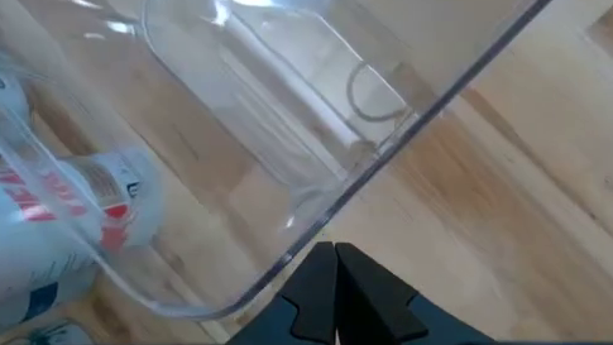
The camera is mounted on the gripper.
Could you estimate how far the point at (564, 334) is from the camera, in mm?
175 mm
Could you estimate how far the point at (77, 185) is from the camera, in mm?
186 mm
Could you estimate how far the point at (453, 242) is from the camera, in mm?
186 mm
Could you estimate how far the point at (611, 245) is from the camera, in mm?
166 mm
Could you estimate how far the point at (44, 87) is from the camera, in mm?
253 mm
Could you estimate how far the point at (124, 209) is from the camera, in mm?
203 mm
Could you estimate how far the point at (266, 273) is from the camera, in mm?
217 mm
